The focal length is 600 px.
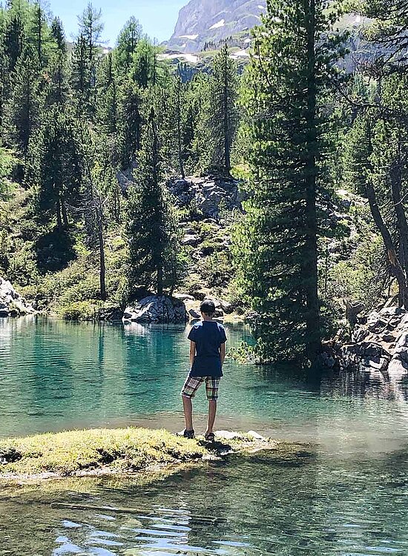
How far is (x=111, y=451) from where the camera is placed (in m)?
9.84

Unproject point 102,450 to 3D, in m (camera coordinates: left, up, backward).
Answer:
(1.67, -2.82, -9.83)

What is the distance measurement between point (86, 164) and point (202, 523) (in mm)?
65822

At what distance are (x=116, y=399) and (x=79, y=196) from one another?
60660mm

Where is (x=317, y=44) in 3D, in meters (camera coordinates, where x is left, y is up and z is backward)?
(-4.85, 10.00, -25.73)

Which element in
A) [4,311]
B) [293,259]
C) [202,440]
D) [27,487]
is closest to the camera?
[27,487]

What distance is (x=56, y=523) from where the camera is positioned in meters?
6.72

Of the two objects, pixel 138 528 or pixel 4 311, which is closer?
pixel 138 528

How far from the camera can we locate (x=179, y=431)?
1327 cm

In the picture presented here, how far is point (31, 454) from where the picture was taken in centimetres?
953

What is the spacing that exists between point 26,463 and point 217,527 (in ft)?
12.3

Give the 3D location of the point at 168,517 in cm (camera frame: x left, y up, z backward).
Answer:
(43, -284, -711)

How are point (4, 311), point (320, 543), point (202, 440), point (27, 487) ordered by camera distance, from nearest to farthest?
point (320, 543) < point (27, 487) < point (202, 440) < point (4, 311)

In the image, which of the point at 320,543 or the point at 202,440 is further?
the point at 202,440

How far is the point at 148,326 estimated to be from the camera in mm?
50656

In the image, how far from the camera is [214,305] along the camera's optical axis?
1095 centimetres

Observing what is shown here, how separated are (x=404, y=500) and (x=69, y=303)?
5519 cm

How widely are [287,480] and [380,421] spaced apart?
22.7 ft

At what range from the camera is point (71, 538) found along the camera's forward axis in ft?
20.6

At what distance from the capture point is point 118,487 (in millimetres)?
8453

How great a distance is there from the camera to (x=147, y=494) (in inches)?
319

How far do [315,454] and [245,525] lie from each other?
458cm

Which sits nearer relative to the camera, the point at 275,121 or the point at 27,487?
the point at 27,487
